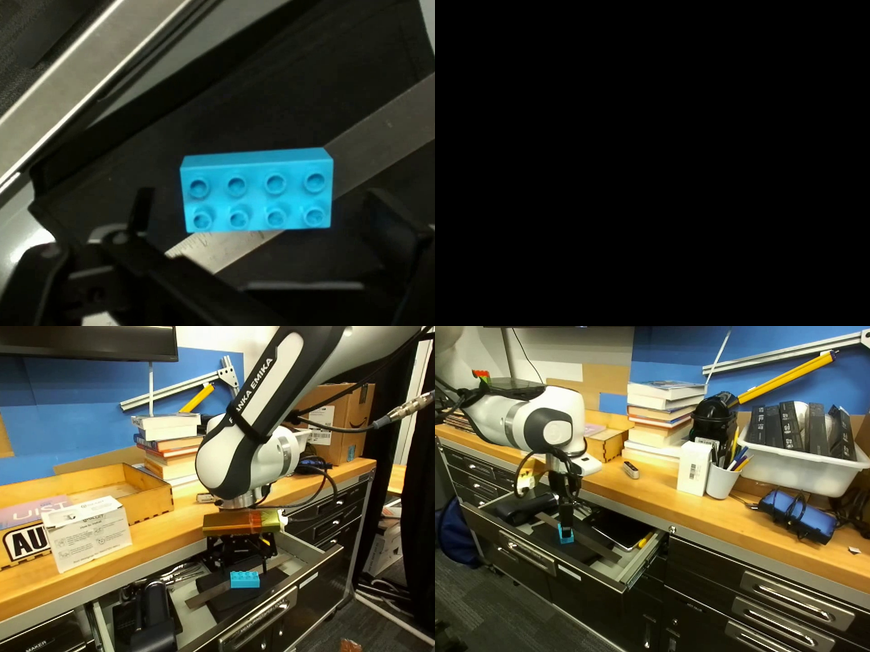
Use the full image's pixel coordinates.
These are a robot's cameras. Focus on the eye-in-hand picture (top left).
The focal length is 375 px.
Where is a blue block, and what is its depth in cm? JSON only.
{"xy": [257, 196], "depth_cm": 15.4}
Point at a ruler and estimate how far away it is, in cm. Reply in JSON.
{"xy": [424, 112], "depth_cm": 14.8}
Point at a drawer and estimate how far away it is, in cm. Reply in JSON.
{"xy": [17, 133], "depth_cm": 18.8}
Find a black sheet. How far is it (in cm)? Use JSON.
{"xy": [273, 101], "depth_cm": 19.6}
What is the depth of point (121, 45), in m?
0.174
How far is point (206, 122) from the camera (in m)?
0.201
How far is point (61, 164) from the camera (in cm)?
21.5
